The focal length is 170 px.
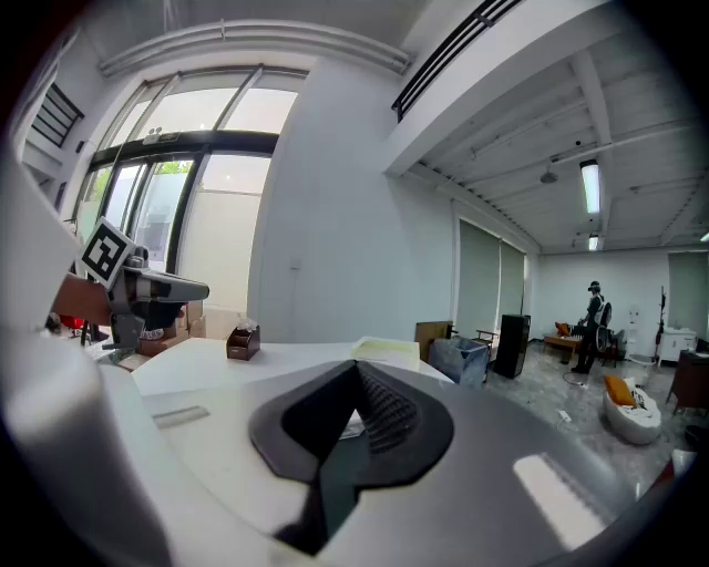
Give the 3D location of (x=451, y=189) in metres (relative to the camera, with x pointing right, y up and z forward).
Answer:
(1.296, 1.225, 1.936)

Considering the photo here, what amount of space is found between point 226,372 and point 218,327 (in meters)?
1.205

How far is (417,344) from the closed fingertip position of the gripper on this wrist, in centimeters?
85.4

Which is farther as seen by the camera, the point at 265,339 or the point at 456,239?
the point at 456,239

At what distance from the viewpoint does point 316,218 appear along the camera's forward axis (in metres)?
1.442

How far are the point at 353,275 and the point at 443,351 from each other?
1.301 meters

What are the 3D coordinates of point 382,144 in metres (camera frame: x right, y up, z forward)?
(0.318, 1.634, 1.680)

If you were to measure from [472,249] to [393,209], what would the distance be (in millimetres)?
1823

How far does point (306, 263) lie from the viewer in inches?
55.74

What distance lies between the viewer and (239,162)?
138.4 cm

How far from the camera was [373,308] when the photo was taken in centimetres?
163.7

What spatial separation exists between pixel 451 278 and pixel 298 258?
1.899 metres

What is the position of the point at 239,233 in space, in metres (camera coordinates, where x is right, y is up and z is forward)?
(-1.136, 0.454, 1.403)

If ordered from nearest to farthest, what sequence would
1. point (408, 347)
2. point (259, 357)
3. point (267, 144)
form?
point (259, 357), point (408, 347), point (267, 144)

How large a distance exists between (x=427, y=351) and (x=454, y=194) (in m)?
2.122

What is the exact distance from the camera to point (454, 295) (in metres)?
2.044

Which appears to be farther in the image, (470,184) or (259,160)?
(470,184)

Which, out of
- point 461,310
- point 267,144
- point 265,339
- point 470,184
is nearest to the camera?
point 265,339

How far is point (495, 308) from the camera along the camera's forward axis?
2.895m

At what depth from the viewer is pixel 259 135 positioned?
1418mm

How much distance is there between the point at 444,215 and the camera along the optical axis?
6.653 feet

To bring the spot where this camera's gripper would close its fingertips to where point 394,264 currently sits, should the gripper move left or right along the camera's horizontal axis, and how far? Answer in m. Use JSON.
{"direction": "right", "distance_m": 0.413}

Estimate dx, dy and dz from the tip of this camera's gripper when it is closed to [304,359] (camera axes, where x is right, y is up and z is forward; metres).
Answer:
(-0.236, -0.318, 0.606)

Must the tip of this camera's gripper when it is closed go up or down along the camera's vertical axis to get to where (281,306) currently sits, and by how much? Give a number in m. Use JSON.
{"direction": "down", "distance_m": 0.174}

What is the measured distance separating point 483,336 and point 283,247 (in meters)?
3.306

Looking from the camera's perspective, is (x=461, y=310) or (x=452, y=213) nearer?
(x=452, y=213)

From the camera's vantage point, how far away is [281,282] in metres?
1.345
